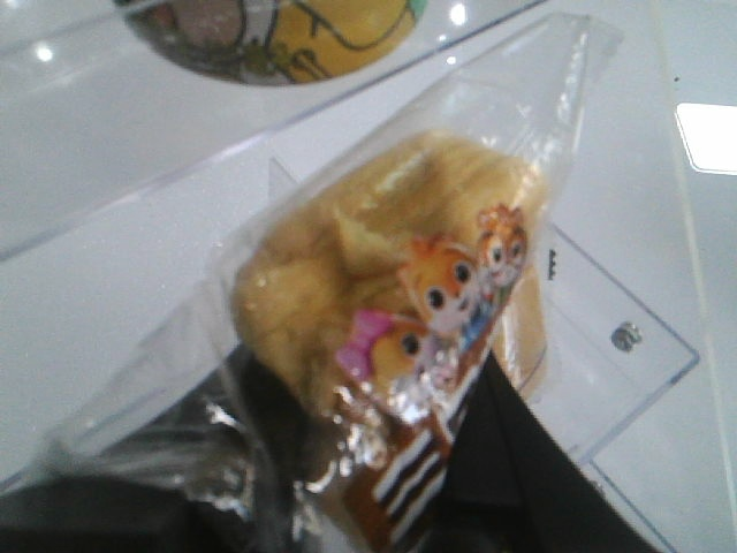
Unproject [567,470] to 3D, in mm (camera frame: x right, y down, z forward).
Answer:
(27, 30, 78)

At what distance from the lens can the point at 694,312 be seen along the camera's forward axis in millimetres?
309

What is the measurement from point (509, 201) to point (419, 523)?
61mm

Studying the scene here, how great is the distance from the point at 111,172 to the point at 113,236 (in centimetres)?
4.9

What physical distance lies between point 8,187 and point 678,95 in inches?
17.49

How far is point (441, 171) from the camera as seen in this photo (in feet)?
0.376

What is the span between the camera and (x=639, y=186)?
1.173ft

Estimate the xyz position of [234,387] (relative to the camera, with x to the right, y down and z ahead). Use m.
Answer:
(-0.021, 0.021, 0.088)

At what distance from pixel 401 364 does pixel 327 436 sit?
15 mm

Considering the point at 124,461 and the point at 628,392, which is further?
the point at 628,392

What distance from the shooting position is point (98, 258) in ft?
1.017

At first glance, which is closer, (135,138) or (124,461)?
(124,461)

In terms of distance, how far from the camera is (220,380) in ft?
0.297

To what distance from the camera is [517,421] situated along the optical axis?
0.087 metres

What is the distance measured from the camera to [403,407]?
0.080 m

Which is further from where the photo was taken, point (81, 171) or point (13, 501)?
point (81, 171)

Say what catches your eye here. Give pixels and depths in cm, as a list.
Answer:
- bread (380, 300): 8.8 cm

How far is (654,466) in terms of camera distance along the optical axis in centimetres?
26.2
